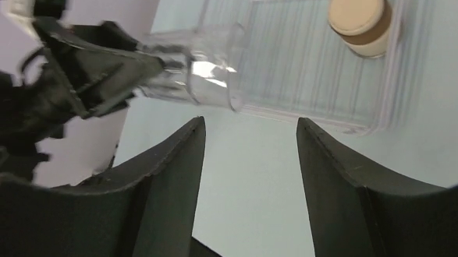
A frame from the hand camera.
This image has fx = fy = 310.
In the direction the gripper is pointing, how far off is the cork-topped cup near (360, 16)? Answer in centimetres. 19.5 centimetres
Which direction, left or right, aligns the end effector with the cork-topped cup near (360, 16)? right
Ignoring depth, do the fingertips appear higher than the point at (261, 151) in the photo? yes
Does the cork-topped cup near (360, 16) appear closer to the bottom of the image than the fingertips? no
